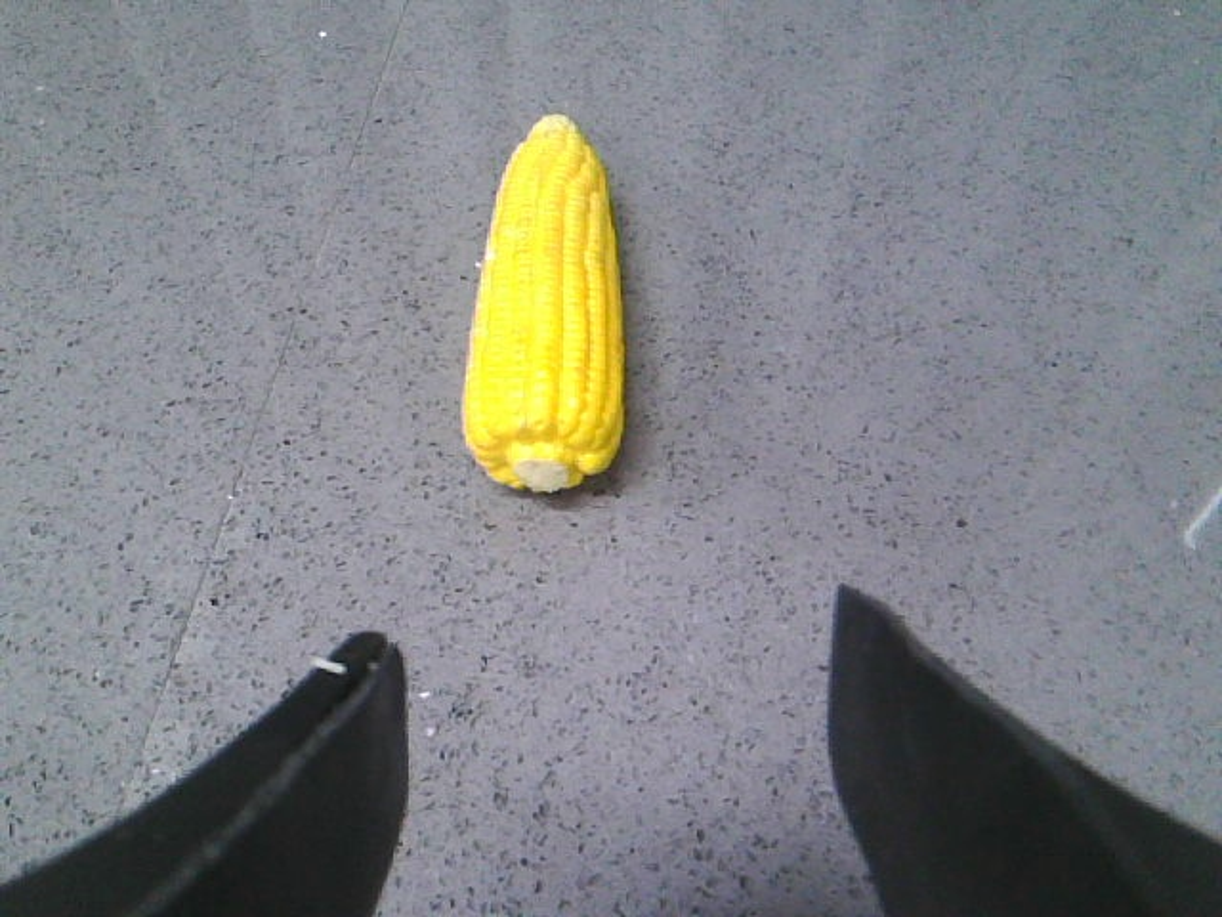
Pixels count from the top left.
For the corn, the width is 4.7 centimeters.
